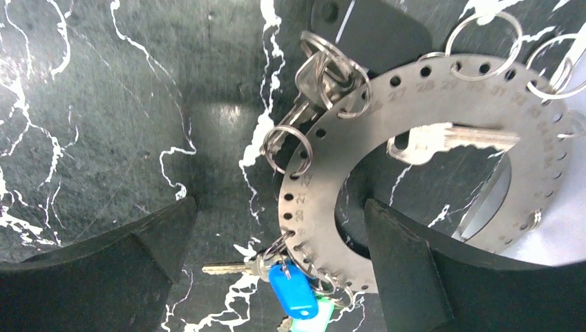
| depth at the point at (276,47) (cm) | 11.5 |
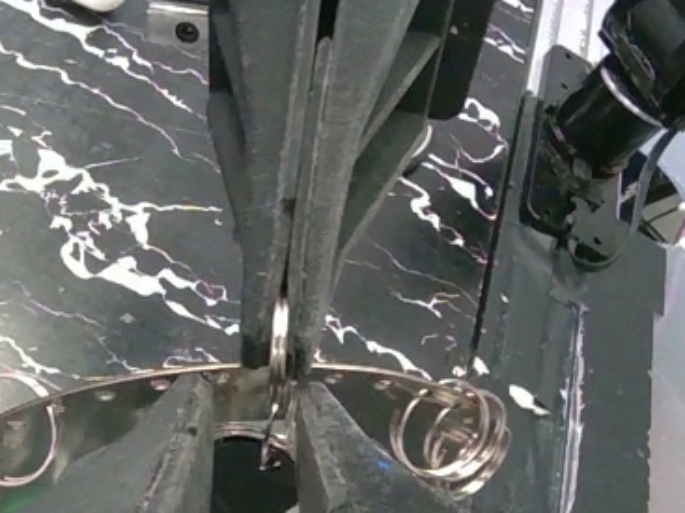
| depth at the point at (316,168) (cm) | 14.0 |
